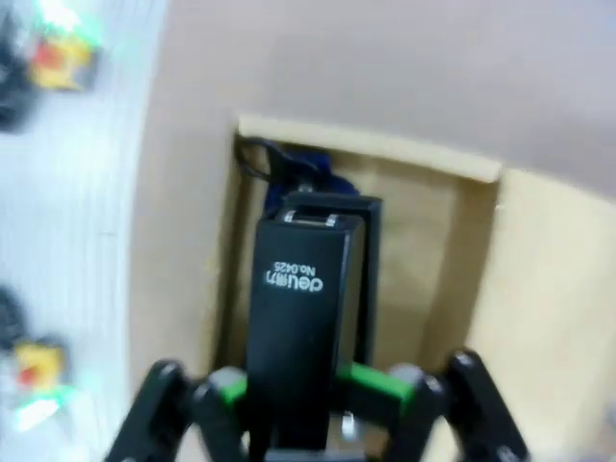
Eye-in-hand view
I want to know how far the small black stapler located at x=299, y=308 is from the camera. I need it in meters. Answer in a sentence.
Judging by eye, the small black stapler located at x=299, y=308 is 0.089 m from the camera.
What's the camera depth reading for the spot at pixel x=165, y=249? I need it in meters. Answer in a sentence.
Judging by eye, the spot at pixel x=165, y=249 is 0.313 m from the camera.
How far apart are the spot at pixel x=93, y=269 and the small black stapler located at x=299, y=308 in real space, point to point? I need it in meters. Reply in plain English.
Straight-line distance, the spot at pixel x=93, y=269 to the small black stapler located at x=299, y=308: 0.501 m.
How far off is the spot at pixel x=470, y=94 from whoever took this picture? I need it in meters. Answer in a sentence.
In this image, the depth of the spot at pixel x=470, y=94 is roughly 0.284 m.
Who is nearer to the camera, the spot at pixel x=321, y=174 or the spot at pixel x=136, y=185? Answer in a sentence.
In this photo, of the spot at pixel x=321, y=174 and the spot at pixel x=136, y=185, the one closer to the camera is the spot at pixel x=321, y=174.
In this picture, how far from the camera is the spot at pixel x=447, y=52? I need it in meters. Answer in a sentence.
The depth at the spot at pixel x=447, y=52 is 0.281 m.
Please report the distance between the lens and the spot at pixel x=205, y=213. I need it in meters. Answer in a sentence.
Along the camera's viewing axis, the spot at pixel x=205, y=213 is 0.308 m out.
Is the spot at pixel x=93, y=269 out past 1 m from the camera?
No.
